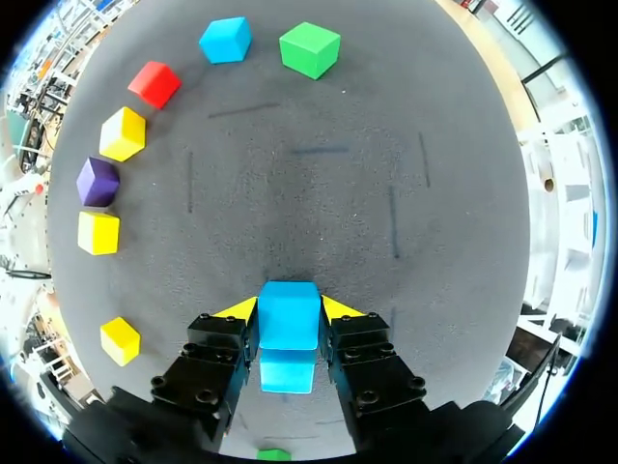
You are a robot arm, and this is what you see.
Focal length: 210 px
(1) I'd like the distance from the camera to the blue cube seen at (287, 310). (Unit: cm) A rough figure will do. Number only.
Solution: 9
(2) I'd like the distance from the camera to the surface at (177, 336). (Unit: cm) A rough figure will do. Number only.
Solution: 12
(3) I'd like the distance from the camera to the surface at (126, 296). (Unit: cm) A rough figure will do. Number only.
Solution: 12
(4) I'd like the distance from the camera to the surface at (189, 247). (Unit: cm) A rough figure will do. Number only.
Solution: 12
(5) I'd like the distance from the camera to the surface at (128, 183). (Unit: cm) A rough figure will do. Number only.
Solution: 12
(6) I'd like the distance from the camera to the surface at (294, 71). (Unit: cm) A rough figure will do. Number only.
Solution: 12
